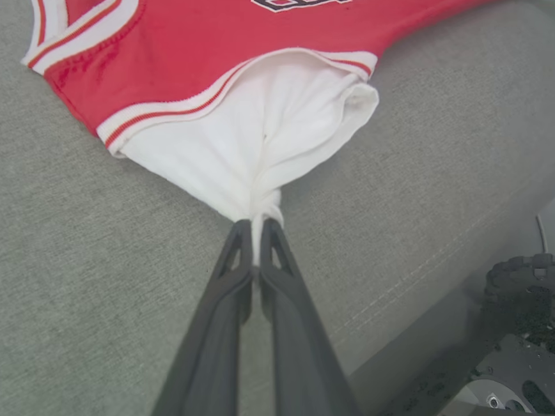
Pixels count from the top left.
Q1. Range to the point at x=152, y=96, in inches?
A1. 6.9 in

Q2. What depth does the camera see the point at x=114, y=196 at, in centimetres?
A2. 16.0 cm

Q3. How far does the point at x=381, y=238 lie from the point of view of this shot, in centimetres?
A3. 19.0 cm

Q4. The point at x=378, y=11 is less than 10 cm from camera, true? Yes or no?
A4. No

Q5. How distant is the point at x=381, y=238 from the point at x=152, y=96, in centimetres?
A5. 15.7 cm

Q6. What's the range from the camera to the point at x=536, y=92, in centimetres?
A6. 25.7 cm

